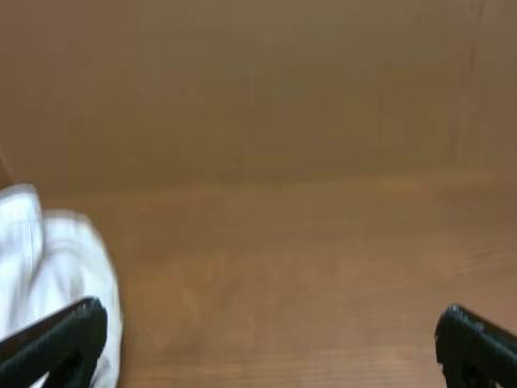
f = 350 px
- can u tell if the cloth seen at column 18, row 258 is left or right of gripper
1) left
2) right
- 1
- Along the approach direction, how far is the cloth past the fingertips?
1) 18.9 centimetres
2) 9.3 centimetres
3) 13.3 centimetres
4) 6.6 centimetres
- 1
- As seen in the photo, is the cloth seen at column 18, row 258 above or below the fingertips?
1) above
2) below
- 1
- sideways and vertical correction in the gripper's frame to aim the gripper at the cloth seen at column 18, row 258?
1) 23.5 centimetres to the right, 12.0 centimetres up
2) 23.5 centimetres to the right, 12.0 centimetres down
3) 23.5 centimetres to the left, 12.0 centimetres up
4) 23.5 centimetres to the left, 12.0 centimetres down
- 4
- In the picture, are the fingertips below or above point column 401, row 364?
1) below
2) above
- 2
